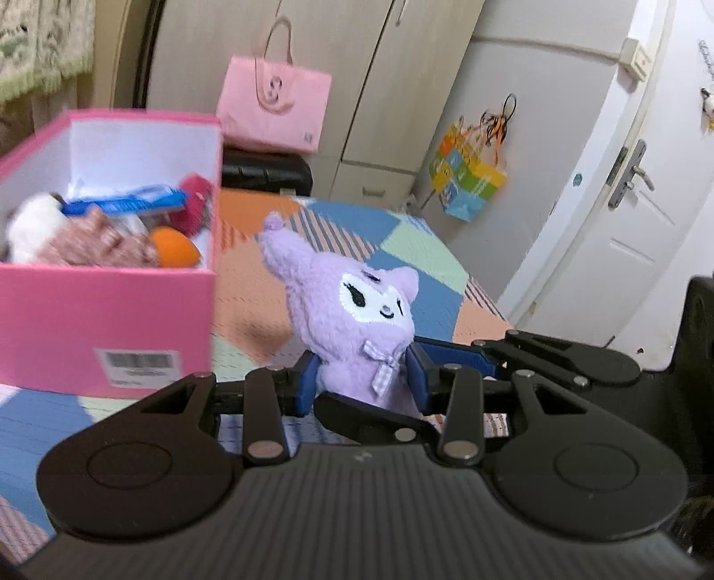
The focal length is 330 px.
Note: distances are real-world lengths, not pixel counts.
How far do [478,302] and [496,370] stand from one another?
0.250 metres

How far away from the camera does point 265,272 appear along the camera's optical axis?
31.9 centimetres

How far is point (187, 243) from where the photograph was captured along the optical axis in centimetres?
26.7

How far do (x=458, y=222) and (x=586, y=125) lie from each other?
21.70 inches

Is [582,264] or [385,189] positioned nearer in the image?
[582,264]

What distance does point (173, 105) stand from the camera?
809 mm

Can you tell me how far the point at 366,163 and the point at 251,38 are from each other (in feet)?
2.044

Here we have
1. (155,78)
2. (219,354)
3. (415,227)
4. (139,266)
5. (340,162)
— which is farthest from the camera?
(340,162)

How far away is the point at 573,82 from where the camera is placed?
2.092 ft

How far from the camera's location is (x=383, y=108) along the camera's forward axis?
3.529ft

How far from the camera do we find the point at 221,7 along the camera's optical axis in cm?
66.6

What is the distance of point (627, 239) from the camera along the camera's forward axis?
2.727 feet

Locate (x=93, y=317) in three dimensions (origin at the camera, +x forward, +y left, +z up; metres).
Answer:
(0.120, 0.127, -0.020)

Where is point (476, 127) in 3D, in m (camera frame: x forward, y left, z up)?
(0.922, -0.362, 0.459)

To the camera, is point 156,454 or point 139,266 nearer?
point 156,454

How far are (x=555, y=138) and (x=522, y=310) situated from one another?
0.525 meters

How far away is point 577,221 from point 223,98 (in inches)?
40.59

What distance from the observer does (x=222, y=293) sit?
277 mm

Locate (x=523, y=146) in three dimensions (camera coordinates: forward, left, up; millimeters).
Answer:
(822, -465, 370)

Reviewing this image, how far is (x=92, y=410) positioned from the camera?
0.148m

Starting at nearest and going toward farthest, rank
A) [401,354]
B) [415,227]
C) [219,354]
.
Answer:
[401,354] < [219,354] < [415,227]

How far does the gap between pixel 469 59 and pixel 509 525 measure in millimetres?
1397

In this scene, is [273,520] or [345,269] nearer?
[273,520]
